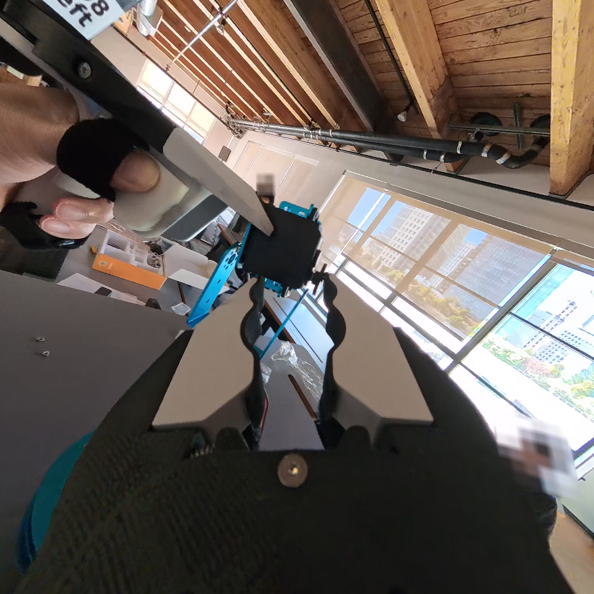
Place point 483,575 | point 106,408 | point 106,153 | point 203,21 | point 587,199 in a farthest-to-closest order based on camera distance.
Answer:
point 203,21
point 587,199
point 106,408
point 106,153
point 483,575

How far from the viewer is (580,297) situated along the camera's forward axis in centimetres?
250.3

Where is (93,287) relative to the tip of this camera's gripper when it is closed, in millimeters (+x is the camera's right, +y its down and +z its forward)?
(-810, -24, 842)

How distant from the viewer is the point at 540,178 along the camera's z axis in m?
2.77

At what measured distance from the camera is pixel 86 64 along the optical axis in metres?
0.10

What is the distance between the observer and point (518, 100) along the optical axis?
2323mm

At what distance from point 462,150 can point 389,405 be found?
137.70 inches

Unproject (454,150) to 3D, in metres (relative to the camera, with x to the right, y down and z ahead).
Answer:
(1.732, -1.603, 2.733)

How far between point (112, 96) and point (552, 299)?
3.78m

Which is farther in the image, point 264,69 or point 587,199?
point 264,69

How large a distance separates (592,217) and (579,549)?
279.2 centimetres

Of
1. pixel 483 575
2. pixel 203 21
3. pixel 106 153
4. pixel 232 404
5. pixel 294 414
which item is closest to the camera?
pixel 483 575

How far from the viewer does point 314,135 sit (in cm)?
497.1

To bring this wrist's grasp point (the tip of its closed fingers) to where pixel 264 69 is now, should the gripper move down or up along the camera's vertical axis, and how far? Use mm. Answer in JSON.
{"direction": "up", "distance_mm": 4020}

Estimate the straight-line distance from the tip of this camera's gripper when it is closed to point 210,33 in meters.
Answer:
6.54

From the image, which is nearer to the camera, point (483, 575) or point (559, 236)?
point (483, 575)

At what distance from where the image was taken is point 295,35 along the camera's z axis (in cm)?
343.8

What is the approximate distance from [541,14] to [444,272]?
2.40m

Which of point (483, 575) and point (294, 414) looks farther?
point (294, 414)

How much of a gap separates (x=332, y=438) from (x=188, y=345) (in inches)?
21.47

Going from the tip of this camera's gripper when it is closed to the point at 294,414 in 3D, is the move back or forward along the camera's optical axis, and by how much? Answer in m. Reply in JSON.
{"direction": "forward", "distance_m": 0.385}

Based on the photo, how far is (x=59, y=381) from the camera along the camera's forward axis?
31.4 centimetres

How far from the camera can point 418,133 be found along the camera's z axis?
3.65m

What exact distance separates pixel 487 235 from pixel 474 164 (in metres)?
0.99

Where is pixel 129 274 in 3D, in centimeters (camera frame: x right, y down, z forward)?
(-79.9, -10.7, 119.1)

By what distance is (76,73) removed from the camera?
0.10 metres

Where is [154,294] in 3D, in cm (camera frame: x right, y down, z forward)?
(-70.4, -1.5, 123.4)
